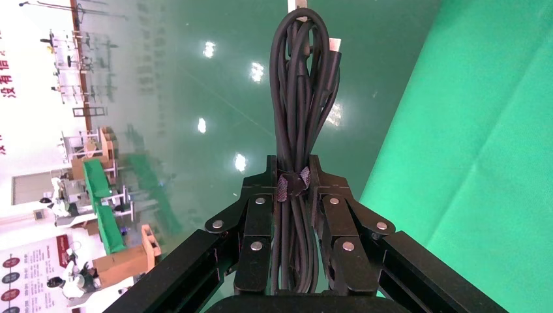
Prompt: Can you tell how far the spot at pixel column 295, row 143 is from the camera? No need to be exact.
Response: Approximately 15 cm.

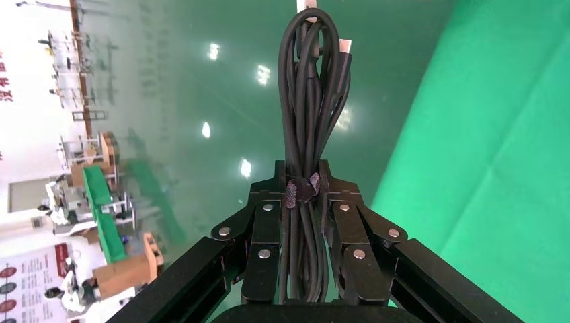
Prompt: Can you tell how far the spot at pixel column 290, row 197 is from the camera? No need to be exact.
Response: Approximately 15 cm.

